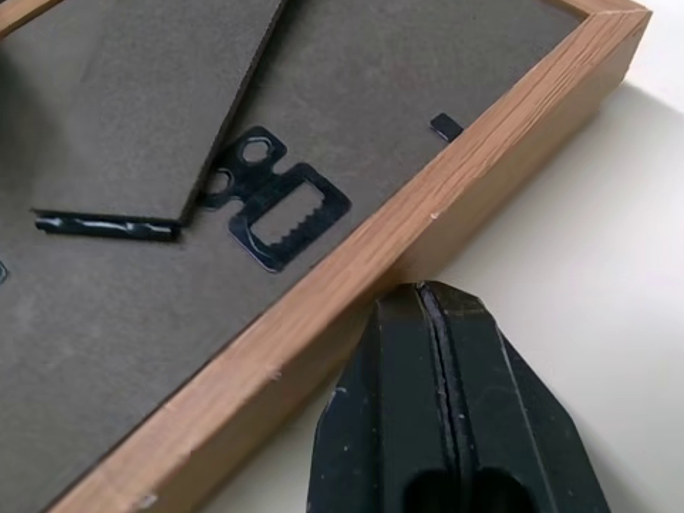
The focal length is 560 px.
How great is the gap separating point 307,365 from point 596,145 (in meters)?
0.085

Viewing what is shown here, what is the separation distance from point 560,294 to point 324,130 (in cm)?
5.7

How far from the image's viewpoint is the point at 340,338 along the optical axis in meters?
0.090

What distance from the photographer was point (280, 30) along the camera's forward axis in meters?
0.124

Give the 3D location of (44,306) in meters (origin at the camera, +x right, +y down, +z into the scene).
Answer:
(-0.052, 0.009, 0.100)

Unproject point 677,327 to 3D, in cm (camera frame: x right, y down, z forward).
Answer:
(6.4, 1.4, 10.4)

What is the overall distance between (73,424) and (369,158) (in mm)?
67

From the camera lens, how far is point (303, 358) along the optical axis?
0.085 meters

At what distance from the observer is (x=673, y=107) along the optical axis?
12.7cm

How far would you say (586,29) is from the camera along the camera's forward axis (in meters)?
0.110

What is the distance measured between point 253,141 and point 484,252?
5.2 centimetres

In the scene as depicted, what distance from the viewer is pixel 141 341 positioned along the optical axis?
9.4 centimetres

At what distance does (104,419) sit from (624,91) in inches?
5.14

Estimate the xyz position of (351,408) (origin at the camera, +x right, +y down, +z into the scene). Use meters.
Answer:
(0.001, 0.018, 0.067)

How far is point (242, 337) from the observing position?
0.085 m

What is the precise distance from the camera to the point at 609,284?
10.9 cm

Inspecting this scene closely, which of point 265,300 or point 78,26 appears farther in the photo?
point 78,26

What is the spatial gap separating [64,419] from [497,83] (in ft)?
0.320

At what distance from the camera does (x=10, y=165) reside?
11.3cm

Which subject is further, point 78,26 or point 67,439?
point 78,26
